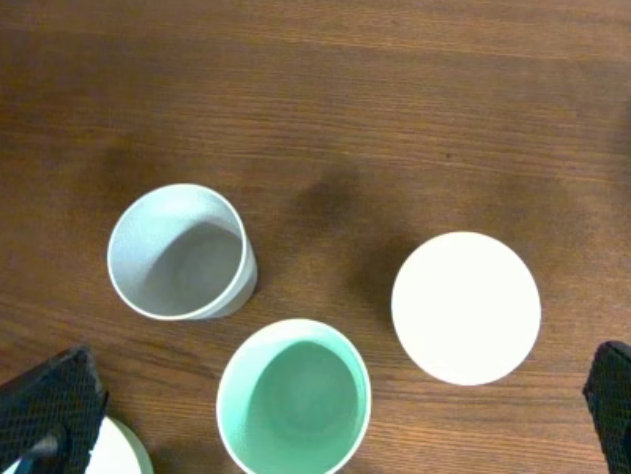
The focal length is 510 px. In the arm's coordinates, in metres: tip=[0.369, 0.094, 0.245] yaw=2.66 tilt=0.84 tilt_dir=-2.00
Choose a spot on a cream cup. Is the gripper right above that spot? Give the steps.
Cream cup: at (467, 307)
Where the gripper would land: (366, 386)
Error right in the picture ≈ 0.053 m
Error up in the picture ≈ 0.039 m
Picture right, in the arm's axes = (cos(yaw), sin(yaw)) = (cos(2.66), sin(2.66)) = (-0.886, 0.463)
Picture up, in the arm's axes = (-sin(yaw), cos(yaw)) = (-0.463, -0.886)
Move = error right × picture right + error up × picture up = 0.053 × (-0.886, 0.463) + 0.039 × (-0.463, -0.886) = (-0.065, -0.010) m
Target = tip + move = (0.369, 0.094) + (-0.065, -0.010) = (0.304, 0.084) m
Distance to move = √((-0.065)² + (-0.010)²) = 0.066 m
Lined up (within 0.02 m)? 0.066 ≥ 0.02, so no
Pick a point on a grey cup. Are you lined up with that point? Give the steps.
Grey cup: at (179, 252)
Where the gripper would land: (366, 386)
Error right in the picture ≈ -0.131 m
Error up in the picture ≈ 0.087 m
Picture right, in the arm's axes = (cos(yaw), sin(yaw)) = (cos(2.66), sin(2.66)) = (-0.886, 0.463)
Picture up, in the arm's axes = (-sin(yaw), cos(yaw)) = (-0.463, -0.886)
Move = error right × picture right + error up × picture up = -0.131 × (-0.886, 0.463) + 0.087 × (-0.463, -0.886) = (0.076, -0.138) m
Target = tip + move = (0.369, 0.094) + (0.076, -0.138) = (0.445, -0.044) m
Distance to move = √(0.076² + (-0.138)²) = 0.158 m
Lined up (within 0.02 m)? 0.158 ≥ 0.02, so no
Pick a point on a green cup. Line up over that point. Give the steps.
Green cup: at (294, 395)
Where the gripper would land: (366, 386)
Error right in the picture ≈ -0.048 m
Error up in the picture ≈ -0.005 m
Picture right, in the arm's axes = (cos(yaw), sin(yaw)) = (cos(2.66), sin(2.66)) = (-0.886, 0.463)
Picture up, in the arm's axes = (-sin(yaw), cos(yaw)) = (-0.463, -0.886)
Move = error right × picture right + error up × picture up = -0.048 × (-0.886, 0.463) + (-0.005) × (-0.463, -0.886) = (0.045, -0.018) m
Target = tip + move = (0.369, 0.094) + (0.045, -0.018) = (0.414, 0.076) m
Distance to move = √(0.045² + (-0.018)²) = 0.048 m
Lined up before the move (within 0.02 m)? 0.048 ≥ 0.02, so no
